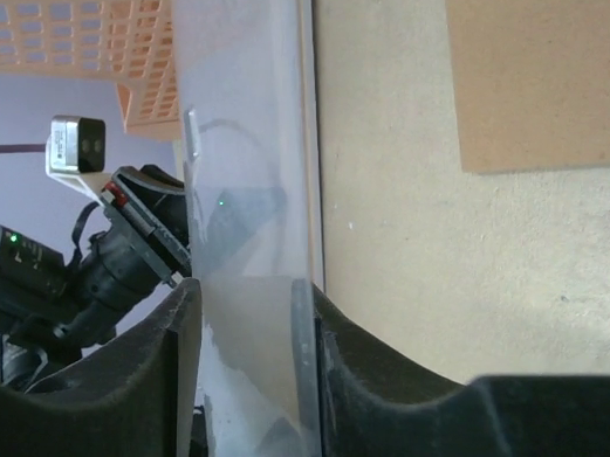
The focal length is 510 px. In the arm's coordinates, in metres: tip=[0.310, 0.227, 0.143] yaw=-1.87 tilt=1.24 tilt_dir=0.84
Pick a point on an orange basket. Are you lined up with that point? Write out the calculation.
Orange basket: at (36, 11)
Spot straight below the gripper: (567, 220)
Offset right in the image ≈ -0.285 m
Offset up in the image ≈ 0.058 m
Image right, in the arm's axes = (cos(yaw), sin(yaw)) = (cos(-1.87), sin(-1.87)) = (-0.295, -0.956)
Image up, in the arm's axes = (-sin(yaw), cos(yaw)) = (0.956, -0.295)
Move = offset right × image right + offset up × image up = -0.285 × (-0.295, -0.956) + 0.058 × (0.956, -0.295) = (0.140, 0.255) m
Target = tip + move = (0.310, 0.227) + (0.140, 0.255) = (0.450, 0.482) m
Distance to move = √(0.140² + 0.255²) = 0.291 m
Lined up (within 0.02 m)? 0.291 ≥ 0.02, so no
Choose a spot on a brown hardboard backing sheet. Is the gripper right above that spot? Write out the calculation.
Brown hardboard backing sheet: at (595, 28)
Spot straight below the gripper: (567, 220)
Offset right in the image ≈ -0.009 m (measured parallel to the ground, though from here the point appears right of the landing spot)
Offset up in the image ≈ 0.066 m
Image right, in the arm's axes = (cos(yaw), sin(yaw)) = (cos(-1.87), sin(-1.87)) = (-0.295, -0.956)
Image up, in the arm's axes = (-sin(yaw), cos(yaw)) = (0.956, -0.295)
Move = offset right × image right + offset up × image up = -0.009 × (-0.295, -0.956) + 0.066 × (0.956, -0.295) = (0.066, -0.011) m
Target = tip + move = (0.310, 0.227) + (0.066, -0.011) = (0.376, 0.216) m
Distance to move = √(0.066² + (-0.011)²) = 0.067 m
Lined up (within 0.02 m)? 0.067 ≥ 0.02, so no
